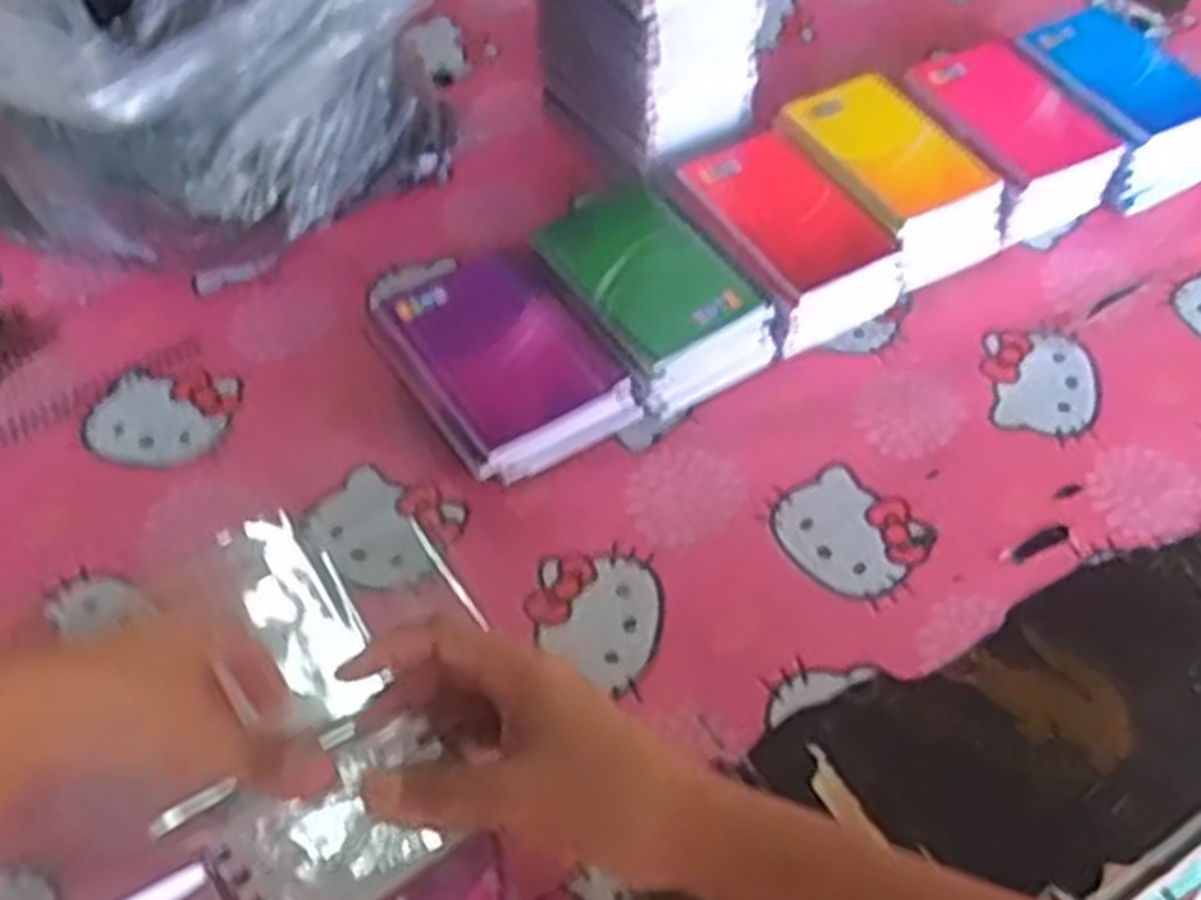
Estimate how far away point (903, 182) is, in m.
0.788
